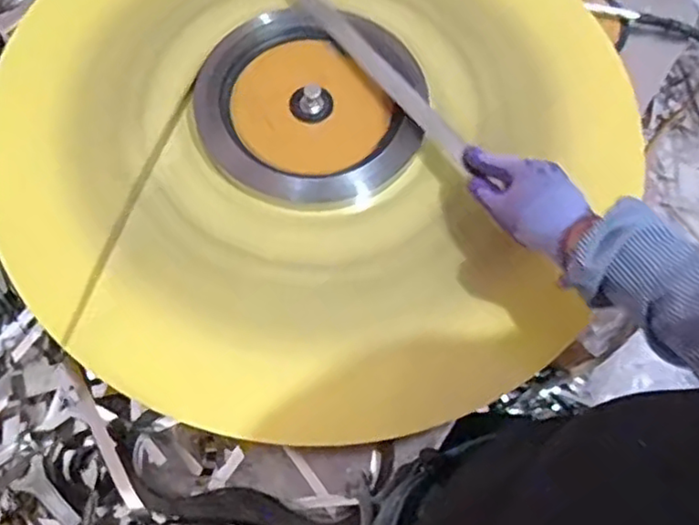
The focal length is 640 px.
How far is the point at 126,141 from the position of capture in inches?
28.13

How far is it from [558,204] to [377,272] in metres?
0.179

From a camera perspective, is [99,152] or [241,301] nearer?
[241,301]

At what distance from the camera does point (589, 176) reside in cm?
75.0

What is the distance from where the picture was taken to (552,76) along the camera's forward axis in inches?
30.53

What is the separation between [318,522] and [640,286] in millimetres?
362

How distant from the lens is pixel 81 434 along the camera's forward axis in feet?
1.984

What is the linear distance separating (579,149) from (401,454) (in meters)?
0.398

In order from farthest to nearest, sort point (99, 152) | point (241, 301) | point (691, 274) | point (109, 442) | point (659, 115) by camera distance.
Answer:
point (659, 115) > point (99, 152) > point (241, 301) > point (109, 442) > point (691, 274)

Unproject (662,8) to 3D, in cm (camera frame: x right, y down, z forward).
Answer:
(44.1, -36.0, 96.2)

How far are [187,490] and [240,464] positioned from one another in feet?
0.193

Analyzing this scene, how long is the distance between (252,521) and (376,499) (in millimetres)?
130

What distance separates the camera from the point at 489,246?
2.276ft

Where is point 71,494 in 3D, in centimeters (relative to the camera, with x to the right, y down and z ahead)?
(-27.3, 22.7, 60.0)

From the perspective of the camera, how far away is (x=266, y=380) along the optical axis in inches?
24.42

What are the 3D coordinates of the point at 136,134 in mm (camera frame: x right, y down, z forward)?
(-247, -146, 720)

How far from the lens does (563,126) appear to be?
0.763 m

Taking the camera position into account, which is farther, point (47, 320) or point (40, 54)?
point (40, 54)

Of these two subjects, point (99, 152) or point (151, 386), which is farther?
point (99, 152)

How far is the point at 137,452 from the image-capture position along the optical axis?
24.64 inches

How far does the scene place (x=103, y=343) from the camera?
1.987 ft

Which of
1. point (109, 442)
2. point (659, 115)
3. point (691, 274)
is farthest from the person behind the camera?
point (659, 115)

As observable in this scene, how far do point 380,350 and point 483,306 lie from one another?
115mm
